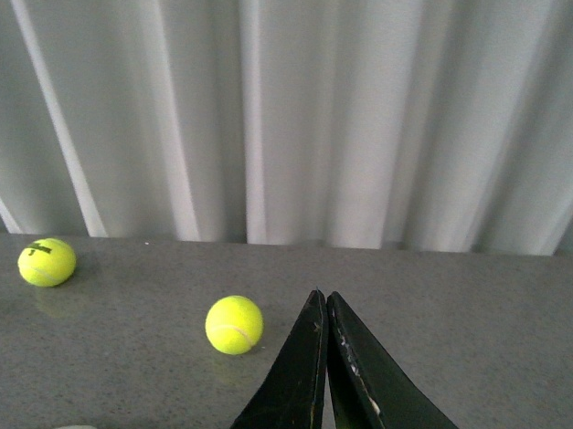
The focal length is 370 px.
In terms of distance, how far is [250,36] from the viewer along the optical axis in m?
0.450

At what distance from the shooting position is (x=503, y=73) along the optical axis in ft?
1.537

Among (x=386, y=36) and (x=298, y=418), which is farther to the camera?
(x=386, y=36)

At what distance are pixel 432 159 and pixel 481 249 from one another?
226 millimetres

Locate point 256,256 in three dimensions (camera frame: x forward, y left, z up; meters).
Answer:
(0.603, 0.050, -0.069)

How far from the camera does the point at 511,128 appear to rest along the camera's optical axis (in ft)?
1.680

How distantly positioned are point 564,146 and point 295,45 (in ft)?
1.389

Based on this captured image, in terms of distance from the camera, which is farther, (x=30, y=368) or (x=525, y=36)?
(x=525, y=36)

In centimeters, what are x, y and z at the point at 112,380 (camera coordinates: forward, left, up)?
(39.6, 19.2, -18.3)

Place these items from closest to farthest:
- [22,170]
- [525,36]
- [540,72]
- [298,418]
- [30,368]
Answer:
[298,418]
[30,368]
[525,36]
[540,72]
[22,170]

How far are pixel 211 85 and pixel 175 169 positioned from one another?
138 mm

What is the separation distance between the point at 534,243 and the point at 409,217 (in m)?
0.218

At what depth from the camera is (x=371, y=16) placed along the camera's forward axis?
1.475 ft

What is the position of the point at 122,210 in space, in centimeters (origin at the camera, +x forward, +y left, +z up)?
(61.3, 27.6, 0.7)

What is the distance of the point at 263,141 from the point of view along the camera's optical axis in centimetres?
52.3

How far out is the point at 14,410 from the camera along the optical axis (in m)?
0.365

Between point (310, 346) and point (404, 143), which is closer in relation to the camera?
point (310, 346)

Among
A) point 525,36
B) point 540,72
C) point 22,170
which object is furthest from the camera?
point 22,170

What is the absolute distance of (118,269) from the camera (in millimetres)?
560

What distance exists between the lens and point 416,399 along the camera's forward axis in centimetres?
6.3

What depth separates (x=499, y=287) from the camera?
0.553 meters

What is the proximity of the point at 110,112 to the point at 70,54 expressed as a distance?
8.7 cm

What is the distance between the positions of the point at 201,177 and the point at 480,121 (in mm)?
414
